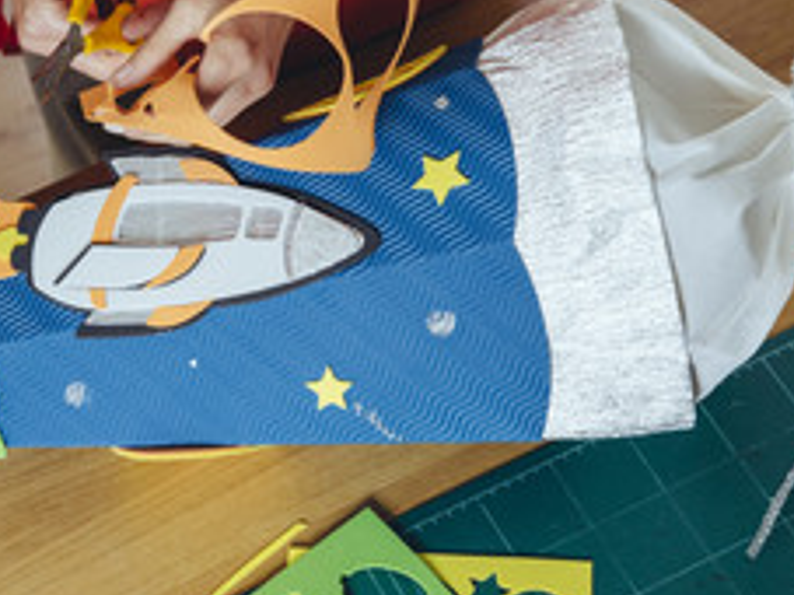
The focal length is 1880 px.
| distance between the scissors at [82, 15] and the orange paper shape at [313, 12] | 13.2 cm |
